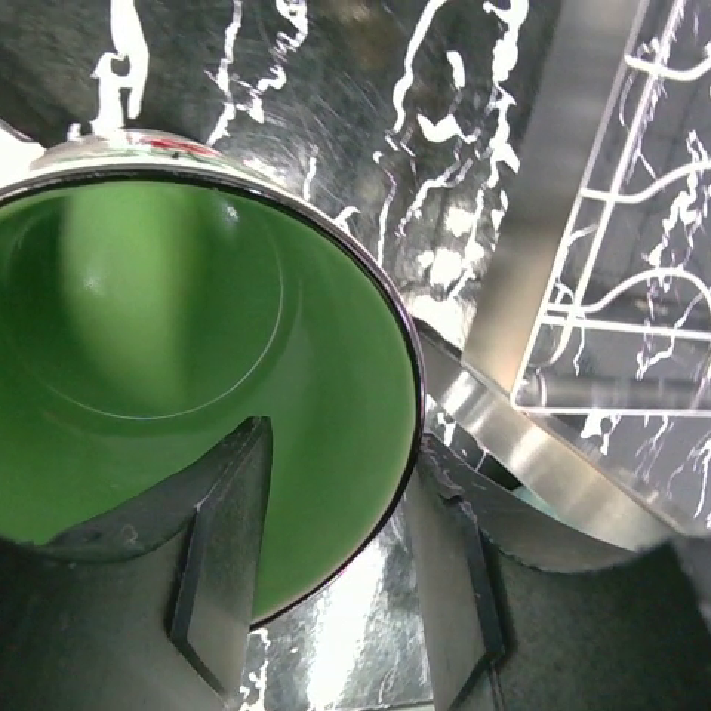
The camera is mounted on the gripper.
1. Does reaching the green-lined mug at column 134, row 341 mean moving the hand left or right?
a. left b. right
a.
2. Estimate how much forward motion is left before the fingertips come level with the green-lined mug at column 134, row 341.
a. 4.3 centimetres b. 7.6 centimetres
a.
